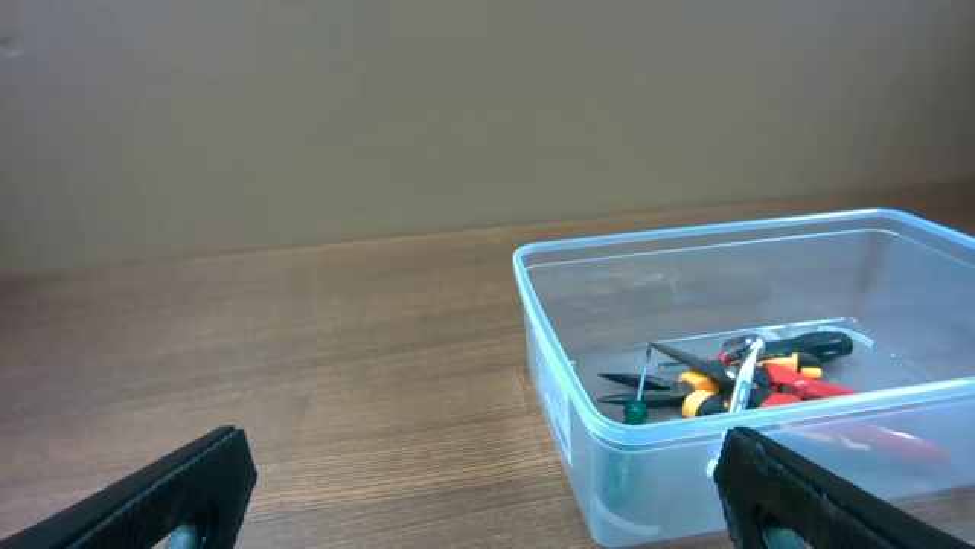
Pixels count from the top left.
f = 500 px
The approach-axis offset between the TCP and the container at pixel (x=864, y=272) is 28.7 centimeters.
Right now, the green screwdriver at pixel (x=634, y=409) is 24.4 centimeters from the gripper tips.
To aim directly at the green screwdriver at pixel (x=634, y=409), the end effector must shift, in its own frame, down.
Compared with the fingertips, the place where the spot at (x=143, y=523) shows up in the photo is lower.
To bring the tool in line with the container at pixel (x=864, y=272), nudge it right.
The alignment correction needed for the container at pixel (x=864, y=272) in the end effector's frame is 30.3 centimeters right and 9.9 centimeters down.
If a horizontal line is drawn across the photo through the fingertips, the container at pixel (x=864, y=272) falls above it.
